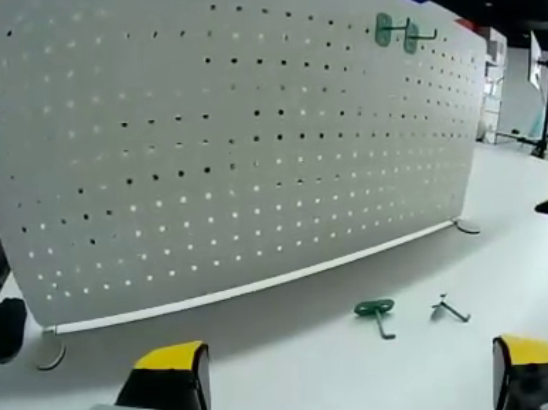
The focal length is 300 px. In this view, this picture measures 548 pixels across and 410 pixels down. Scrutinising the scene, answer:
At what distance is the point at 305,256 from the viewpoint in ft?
1.238

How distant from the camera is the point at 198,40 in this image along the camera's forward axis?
23.9 centimetres

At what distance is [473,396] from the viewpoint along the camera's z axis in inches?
7.04

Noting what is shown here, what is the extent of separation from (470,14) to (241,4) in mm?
4755

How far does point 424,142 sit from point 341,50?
0.200 meters

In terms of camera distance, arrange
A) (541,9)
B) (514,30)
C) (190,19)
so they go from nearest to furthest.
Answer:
(190,19)
(541,9)
(514,30)

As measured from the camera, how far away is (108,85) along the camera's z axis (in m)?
0.221

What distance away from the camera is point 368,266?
0.397 metres

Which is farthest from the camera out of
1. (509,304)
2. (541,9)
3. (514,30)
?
(514,30)

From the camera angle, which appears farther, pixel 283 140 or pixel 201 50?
pixel 283 140

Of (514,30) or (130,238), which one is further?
(514,30)

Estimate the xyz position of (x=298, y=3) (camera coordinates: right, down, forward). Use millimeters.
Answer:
(12, -205, 257)

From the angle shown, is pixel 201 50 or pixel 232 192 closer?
pixel 201 50

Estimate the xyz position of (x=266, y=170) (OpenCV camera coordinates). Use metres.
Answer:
(-0.008, -0.036, 0.314)

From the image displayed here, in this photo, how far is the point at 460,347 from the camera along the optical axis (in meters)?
0.237

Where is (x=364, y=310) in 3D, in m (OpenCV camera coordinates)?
(0.094, 0.116, 0.301)

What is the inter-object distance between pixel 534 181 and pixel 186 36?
122.0 centimetres

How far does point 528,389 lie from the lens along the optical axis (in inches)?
1.95

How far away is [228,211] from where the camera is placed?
313mm

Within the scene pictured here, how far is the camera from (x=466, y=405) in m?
0.173

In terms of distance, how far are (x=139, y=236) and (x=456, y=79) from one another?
0.493 meters

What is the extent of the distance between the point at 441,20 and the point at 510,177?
0.853m
